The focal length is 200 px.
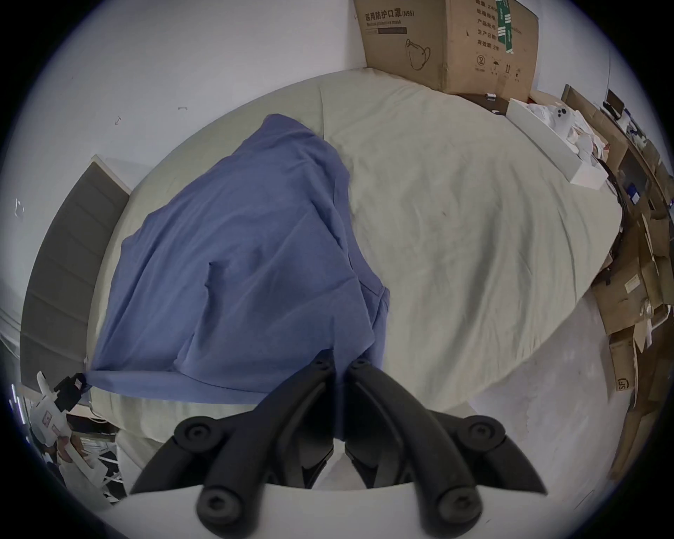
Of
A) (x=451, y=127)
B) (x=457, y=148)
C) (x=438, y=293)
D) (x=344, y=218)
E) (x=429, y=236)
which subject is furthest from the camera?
(x=451, y=127)

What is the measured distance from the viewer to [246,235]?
24.0cm

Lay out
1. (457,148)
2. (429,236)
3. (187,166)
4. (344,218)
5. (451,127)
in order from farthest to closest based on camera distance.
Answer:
(187,166), (451,127), (457,148), (344,218), (429,236)

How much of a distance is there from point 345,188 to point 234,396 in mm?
275

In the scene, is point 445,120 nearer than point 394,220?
No

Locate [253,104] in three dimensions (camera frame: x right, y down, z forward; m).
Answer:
(-0.351, -0.693, 0.600)

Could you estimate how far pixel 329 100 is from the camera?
42.3 cm

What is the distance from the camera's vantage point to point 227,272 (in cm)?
22.8

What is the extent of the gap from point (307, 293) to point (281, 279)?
1.37 inches

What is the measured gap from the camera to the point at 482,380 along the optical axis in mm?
131

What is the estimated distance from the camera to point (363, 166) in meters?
0.265

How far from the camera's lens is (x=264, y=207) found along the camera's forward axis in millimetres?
250

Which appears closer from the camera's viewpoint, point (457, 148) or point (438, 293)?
point (438, 293)

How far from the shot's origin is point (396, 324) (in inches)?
6.70

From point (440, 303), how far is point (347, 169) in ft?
0.716

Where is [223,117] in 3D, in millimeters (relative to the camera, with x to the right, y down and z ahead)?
(-515, -695, 637)

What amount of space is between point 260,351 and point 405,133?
39.9cm

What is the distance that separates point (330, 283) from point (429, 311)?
3.76 inches

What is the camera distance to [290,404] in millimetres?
60

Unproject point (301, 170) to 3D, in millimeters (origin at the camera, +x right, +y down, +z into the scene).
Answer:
(-52, -144, 264)

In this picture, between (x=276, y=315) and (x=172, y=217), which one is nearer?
(x=276, y=315)

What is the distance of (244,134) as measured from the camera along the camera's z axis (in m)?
0.430

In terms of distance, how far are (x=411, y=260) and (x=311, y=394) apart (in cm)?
16.1
